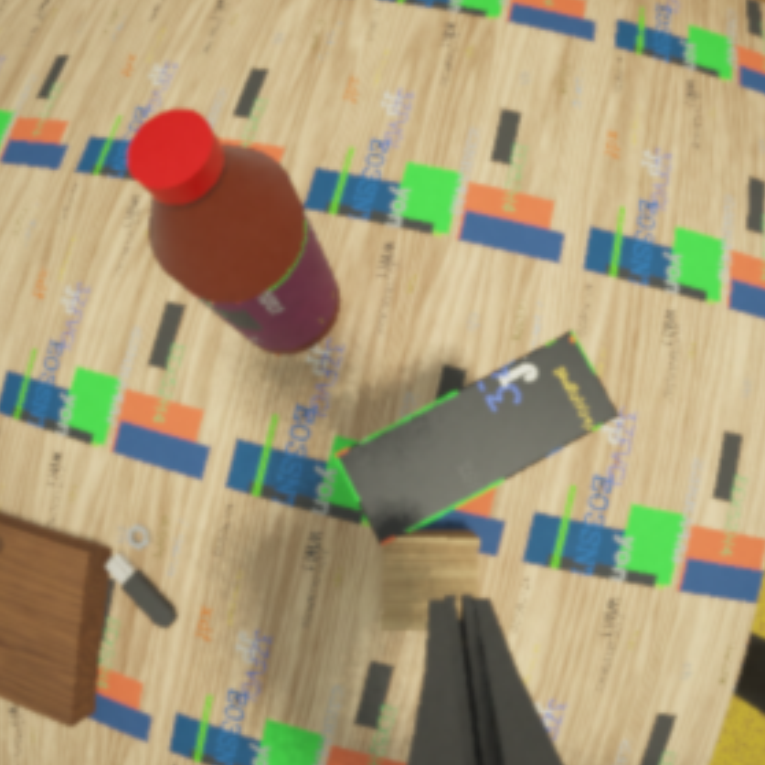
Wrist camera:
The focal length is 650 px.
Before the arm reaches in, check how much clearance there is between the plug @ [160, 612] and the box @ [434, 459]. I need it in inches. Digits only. 6
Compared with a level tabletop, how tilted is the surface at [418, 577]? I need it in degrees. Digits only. 0
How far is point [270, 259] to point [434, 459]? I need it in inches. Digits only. 4
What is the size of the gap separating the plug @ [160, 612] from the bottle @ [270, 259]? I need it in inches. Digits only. 6
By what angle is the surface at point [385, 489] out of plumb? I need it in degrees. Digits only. 90
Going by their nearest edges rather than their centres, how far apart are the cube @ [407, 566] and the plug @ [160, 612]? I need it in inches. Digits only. 5
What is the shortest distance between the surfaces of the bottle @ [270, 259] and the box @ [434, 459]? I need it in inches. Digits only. 3
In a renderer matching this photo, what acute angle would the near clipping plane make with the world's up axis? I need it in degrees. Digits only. 81
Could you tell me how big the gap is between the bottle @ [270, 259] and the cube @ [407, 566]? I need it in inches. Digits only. 4
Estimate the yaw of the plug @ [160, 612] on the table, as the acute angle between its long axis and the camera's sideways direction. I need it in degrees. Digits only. 43
